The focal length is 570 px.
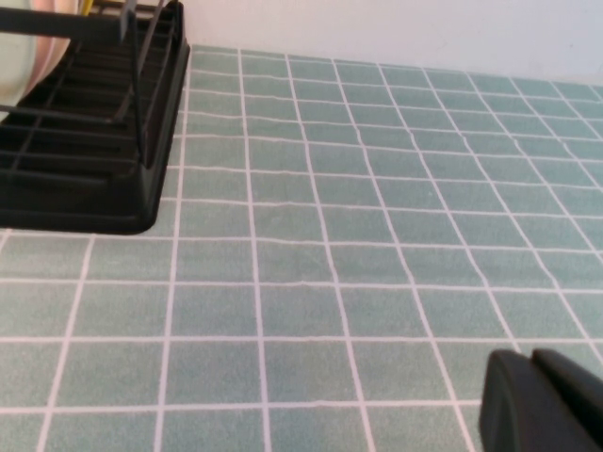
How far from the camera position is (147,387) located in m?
0.26

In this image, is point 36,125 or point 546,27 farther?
point 546,27

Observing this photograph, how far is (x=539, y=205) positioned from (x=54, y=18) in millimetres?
339

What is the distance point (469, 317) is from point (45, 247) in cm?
23.8

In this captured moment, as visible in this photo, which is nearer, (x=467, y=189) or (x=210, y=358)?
(x=210, y=358)

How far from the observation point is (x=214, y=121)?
433 millimetres

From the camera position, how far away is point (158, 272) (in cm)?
31.1

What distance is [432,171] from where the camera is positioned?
430 mm

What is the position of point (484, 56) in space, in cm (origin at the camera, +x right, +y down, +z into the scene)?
(18.6, -17.3, 56.0)

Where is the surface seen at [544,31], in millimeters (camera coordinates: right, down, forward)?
(239, -193, 549)

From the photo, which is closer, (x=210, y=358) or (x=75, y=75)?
(x=210, y=358)

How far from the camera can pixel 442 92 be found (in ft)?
1.74

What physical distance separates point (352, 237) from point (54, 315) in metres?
0.18

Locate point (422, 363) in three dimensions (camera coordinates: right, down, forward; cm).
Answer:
(6.6, 6.8, 29.5)

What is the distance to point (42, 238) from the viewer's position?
0.32 m

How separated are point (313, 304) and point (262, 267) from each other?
0.123ft

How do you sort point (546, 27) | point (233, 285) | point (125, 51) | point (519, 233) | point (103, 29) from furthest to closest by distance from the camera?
point (546, 27)
point (125, 51)
point (519, 233)
point (233, 285)
point (103, 29)

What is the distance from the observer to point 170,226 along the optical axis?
0.34 m

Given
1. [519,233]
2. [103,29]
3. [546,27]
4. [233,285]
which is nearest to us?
[103,29]

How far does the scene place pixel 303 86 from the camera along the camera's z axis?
497mm

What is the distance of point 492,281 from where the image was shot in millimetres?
351

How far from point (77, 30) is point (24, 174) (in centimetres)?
9.1

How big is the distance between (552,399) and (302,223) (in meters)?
0.28
